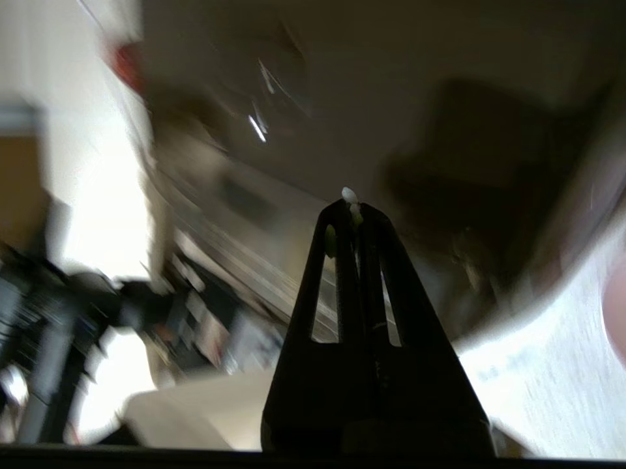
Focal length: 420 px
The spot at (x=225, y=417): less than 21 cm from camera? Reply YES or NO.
NO
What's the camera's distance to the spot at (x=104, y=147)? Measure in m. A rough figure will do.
Estimated at 0.75 m.
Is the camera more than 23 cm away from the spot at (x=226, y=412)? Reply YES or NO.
YES
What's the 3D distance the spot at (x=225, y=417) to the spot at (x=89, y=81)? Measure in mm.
The distance is about 679 mm.
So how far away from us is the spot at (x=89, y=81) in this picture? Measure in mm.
Depth: 746 mm.
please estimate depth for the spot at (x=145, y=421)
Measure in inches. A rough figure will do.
About 11 in.
